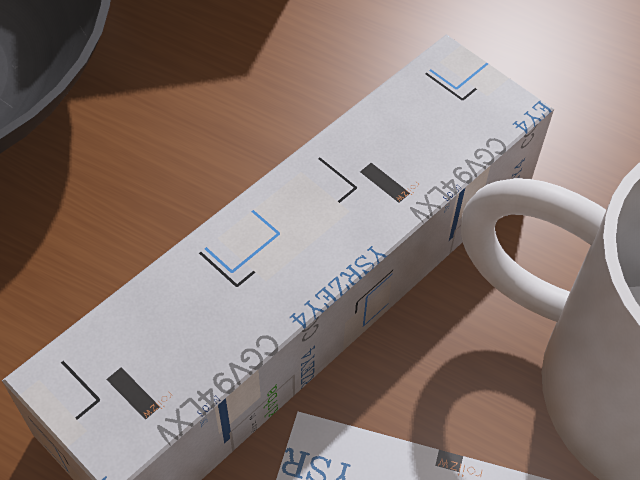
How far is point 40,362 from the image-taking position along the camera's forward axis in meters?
0.274

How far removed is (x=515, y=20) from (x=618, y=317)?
0.606 ft

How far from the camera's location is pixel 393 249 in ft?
0.970

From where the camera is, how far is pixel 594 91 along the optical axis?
0.380m

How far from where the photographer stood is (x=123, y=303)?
0.284 meters

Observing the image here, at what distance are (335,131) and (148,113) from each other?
0.284ft

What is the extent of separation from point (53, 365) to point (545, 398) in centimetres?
14.6

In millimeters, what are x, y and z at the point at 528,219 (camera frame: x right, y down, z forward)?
(71, -7, 349)

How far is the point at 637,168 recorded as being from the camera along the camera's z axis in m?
0.264

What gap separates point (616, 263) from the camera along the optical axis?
249 millimetres

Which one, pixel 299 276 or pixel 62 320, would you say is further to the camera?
pixel 62 320

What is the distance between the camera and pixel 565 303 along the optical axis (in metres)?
0.302

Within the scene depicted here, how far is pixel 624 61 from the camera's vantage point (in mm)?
389

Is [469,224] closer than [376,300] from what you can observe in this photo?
Yes

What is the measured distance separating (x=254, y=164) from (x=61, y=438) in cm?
13.2

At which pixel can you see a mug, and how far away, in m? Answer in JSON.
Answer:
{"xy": [586, 320], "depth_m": 0.267}

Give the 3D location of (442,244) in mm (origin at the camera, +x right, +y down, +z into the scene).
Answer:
(39, 1, 327)

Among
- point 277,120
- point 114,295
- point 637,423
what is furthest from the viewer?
point 277,120
